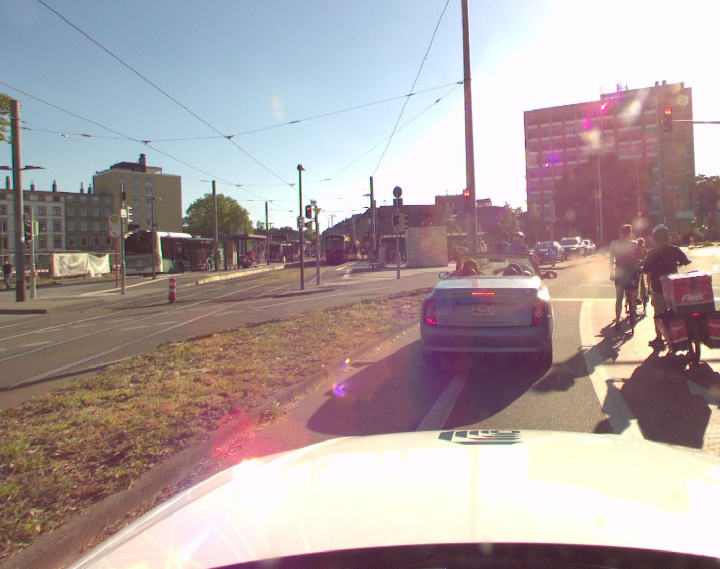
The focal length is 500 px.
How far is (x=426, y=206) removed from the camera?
71.6m

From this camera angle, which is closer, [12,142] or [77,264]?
[77,264]

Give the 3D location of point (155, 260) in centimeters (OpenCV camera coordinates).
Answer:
(-1303, -177, 3754)

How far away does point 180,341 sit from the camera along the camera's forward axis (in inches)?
354

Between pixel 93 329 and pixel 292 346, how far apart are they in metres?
7.05

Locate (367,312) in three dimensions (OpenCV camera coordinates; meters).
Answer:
(0.26, 0.54, 10.50)

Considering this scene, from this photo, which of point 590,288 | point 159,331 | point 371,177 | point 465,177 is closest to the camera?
point 159,331

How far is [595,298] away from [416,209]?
60633 millimetres

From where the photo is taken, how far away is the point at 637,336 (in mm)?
7272

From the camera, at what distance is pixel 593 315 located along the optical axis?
931 centimetres

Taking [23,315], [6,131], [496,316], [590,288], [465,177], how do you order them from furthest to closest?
[6,131] → [23,315] → [465,177] → [590,288] → [496,316]

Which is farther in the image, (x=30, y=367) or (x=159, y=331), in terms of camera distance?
(x=159, y=331)

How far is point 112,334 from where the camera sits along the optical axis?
37.7 ft

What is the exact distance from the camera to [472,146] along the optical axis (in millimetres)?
15843

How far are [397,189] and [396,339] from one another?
17.7 meters

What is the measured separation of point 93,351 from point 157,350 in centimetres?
213

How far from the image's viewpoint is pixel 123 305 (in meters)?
19.0

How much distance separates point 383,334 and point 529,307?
118 inches

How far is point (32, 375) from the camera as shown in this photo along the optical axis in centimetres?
808

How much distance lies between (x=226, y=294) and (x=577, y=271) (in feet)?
50.1

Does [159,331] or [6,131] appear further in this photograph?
[6,131]

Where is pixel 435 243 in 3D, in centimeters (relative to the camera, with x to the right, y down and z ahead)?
(551, -283, 3446)

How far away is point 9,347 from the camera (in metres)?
10.8
